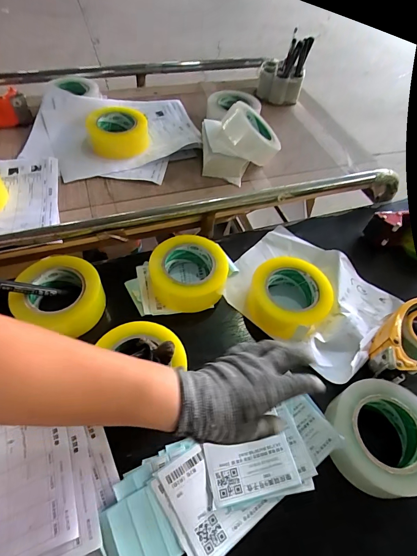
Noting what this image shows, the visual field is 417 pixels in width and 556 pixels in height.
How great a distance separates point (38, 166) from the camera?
60.0cm

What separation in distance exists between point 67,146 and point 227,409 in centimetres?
59.7

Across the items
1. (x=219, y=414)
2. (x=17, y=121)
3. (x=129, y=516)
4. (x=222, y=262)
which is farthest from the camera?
(x=17, y=121)

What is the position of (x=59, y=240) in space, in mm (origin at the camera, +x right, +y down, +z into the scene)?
(-239, -59, 521)

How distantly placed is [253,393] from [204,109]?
725 mm

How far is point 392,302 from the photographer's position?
53.3 cm

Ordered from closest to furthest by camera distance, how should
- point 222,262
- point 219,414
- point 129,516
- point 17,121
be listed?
point 219,414, point 129,516, point 222,262, point 17,121

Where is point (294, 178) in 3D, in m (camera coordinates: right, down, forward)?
(0.170, -0.197, 0.644)

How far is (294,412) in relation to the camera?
0.410 meters

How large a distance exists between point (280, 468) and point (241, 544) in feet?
0.276

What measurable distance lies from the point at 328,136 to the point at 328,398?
556 mm

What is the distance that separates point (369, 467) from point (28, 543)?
364mm

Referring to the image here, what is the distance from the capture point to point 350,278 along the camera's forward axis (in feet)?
1.771

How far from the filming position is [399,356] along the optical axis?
16.19 inches

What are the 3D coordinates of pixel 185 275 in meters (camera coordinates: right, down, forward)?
(-0.039, -0.005, 0.554)

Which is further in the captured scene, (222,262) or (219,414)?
(222,262)

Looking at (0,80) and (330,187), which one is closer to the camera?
(330,187)

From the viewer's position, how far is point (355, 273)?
55.0 centimetres

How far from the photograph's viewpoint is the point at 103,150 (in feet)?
2.194

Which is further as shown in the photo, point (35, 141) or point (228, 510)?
point (35, 141)

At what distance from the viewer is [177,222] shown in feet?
1.930

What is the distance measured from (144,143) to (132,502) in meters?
0.602

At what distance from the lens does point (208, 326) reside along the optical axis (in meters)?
0.502
